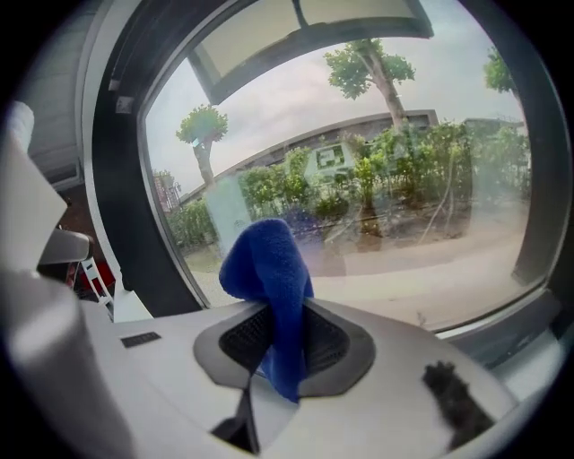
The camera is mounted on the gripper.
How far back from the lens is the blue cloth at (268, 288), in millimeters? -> Approximately 92 mm.
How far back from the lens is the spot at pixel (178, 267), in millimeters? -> Approximately 282 mm.
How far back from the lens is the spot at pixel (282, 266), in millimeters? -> Approximately 95 mm.
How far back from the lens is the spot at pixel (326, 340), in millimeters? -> Approximately 65 mm.
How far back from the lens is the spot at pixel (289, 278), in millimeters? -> Approximately 93 mm.
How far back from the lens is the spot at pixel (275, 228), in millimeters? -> Approximately 104 mm.
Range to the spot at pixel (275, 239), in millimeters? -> 101 mm.
